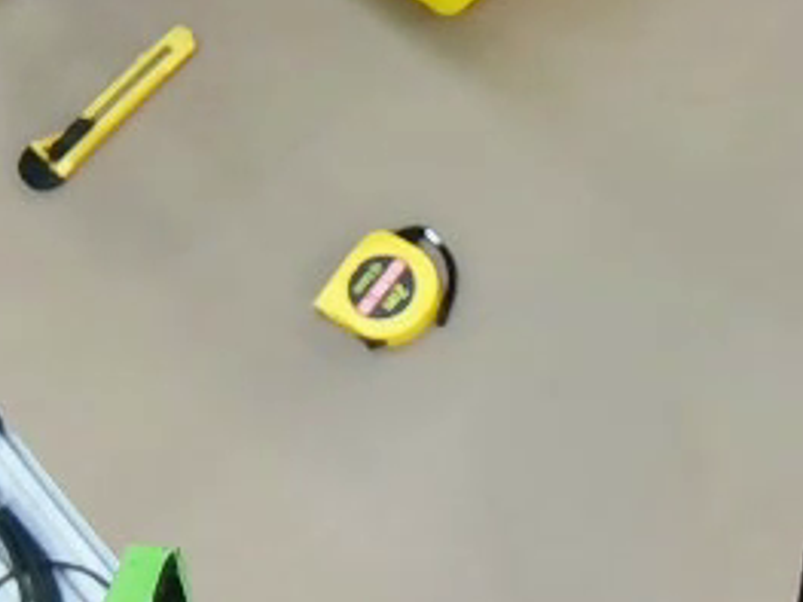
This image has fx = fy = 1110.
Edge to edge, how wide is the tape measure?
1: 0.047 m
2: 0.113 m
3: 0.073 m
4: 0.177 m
3

